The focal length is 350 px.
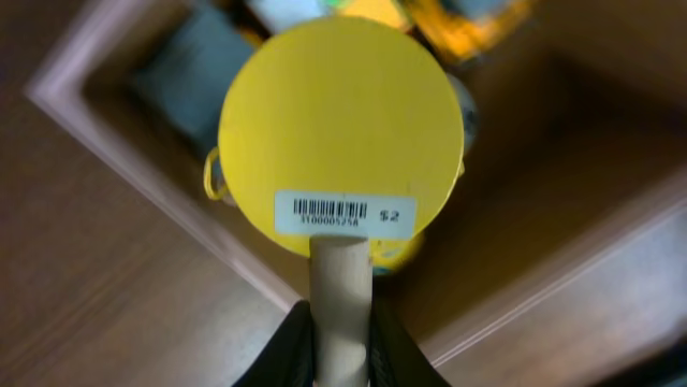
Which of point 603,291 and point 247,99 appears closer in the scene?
point 247,99

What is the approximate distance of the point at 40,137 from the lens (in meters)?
0.218

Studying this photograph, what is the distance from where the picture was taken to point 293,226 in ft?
0.238

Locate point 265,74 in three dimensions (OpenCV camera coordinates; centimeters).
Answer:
(-1.5, -2.2, 6.5)

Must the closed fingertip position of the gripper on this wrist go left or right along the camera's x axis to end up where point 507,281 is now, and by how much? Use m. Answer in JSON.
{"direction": "right", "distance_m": 0.077}

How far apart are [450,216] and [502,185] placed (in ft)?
0.127

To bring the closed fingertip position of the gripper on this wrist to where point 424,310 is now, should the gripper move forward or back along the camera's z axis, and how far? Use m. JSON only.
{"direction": "forward", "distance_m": 0.089}

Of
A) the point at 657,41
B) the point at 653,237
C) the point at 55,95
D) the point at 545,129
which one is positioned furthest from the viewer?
the point at 653,237

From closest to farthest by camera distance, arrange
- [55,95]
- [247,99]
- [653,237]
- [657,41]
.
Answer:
1. [247,99]
2. [55,95]
3. [657,41]
4. [653,237]

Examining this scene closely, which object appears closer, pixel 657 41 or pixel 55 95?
pixel 55 95

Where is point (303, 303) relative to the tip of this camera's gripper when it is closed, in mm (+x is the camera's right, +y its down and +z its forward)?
(-10, -6, -6)

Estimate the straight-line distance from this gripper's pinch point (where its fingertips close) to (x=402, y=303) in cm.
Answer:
11.5

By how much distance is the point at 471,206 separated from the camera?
0.735ft

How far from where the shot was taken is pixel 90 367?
288mm

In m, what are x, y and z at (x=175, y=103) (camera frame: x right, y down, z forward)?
(-0.074, -0.039, 0.151)

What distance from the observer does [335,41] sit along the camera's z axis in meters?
0.064

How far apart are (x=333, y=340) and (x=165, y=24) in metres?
0.137

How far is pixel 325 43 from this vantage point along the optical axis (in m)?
0.064

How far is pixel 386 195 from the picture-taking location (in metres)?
0.072

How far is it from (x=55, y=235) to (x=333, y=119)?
272 millimetres

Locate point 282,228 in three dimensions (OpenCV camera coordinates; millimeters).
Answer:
(-13, 7, 73)

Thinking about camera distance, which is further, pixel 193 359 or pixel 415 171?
pixel 193 359

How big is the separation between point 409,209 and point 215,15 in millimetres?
119

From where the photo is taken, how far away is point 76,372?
290 mm

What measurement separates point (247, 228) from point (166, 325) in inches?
6.96

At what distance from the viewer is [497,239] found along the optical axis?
0.186 meters

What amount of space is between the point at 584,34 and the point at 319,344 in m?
0.194
